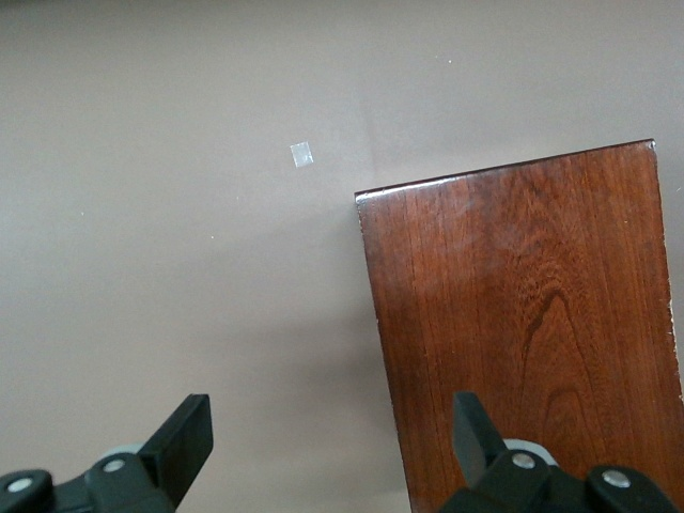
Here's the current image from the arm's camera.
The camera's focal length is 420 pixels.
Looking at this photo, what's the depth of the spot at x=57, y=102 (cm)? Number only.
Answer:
56.0
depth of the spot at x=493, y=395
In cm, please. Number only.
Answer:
36.9
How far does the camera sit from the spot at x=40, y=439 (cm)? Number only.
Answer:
60.7
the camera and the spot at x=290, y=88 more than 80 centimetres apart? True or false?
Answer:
false
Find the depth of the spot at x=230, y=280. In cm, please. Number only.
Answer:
57.8
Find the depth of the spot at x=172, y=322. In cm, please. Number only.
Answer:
58.6
